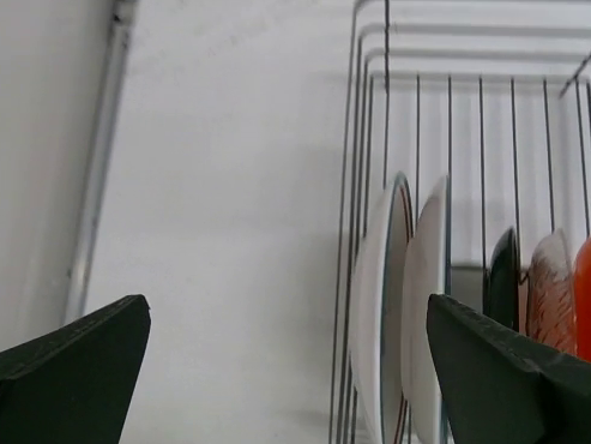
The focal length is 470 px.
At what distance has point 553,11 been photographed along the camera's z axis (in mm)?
502

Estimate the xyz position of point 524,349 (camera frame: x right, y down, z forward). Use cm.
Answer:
(4.8, 2.7, 9.6)

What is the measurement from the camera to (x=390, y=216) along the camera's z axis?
0.283 m

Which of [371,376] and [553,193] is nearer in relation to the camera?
[371,376]

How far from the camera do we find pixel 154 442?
41.2 cm

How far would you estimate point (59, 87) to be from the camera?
49.2 cm

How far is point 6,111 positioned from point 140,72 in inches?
5.92

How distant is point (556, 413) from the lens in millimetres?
76

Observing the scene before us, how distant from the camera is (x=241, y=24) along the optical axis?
530mm

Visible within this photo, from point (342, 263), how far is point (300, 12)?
0.931 ft

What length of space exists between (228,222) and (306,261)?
0.284ft

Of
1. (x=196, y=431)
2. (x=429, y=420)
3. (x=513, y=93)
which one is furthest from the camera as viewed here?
(x=513, y=93)

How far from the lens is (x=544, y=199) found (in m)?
0.443

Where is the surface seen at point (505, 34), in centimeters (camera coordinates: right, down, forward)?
(22.0, -19.6, 49.9)

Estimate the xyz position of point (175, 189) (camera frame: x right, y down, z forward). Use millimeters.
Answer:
(-121, -33, 481)

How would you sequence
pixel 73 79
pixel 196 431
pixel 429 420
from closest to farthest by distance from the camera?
pixel 429 420 → pixel 196 431 → pixel 73 79

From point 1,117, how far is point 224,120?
20.0 centimetres

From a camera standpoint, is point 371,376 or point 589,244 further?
point 589,244

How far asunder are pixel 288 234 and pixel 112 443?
0.343 m

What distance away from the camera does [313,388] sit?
412 millimetres

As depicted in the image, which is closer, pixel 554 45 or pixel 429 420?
pixel 429 420

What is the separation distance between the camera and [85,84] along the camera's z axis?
0.535 metres

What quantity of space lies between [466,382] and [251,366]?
0.332 m
